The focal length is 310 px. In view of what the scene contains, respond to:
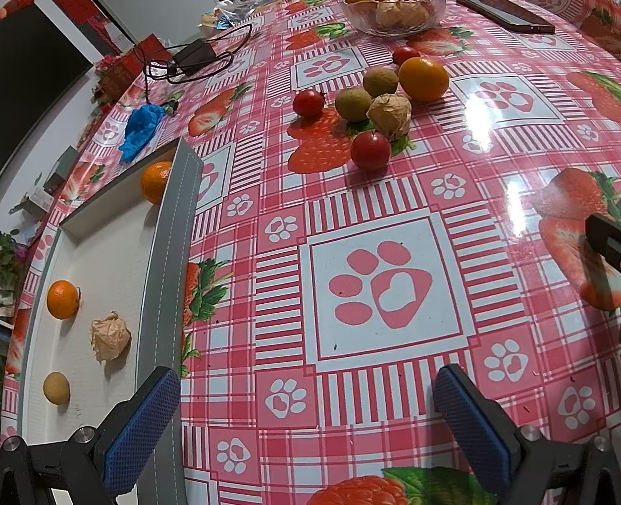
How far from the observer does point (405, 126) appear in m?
0.17

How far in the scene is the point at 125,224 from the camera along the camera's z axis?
25.0 cm

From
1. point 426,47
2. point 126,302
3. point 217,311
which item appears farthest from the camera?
point 426,47

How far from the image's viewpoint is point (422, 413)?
0.330 feet

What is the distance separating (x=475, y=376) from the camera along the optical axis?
100 millimetres

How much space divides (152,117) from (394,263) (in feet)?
1.21

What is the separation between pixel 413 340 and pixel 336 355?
34 millimetres

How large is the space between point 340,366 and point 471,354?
5.5cm

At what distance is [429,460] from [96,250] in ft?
1.05

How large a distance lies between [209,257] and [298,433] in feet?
0.39

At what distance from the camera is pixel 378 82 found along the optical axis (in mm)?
188

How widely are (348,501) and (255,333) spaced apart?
3.58 inches

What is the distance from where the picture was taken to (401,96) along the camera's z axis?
0.17 metres

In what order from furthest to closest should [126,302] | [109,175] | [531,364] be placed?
[109,175]
[126,302]
[531,364]

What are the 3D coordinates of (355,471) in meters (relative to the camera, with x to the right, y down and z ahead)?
(0.019, 0.086, 0.097)

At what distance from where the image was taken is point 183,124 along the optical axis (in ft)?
1.03

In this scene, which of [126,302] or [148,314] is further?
[126,302]

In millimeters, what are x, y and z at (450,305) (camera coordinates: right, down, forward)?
(60, 21, 118)

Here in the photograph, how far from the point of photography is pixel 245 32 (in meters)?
0.47

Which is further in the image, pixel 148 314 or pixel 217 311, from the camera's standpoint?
pixel 217 311

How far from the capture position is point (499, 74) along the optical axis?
0.18 metres

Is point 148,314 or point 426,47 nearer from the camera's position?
point 148,314

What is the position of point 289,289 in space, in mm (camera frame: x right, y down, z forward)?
(-11, 18, 151)
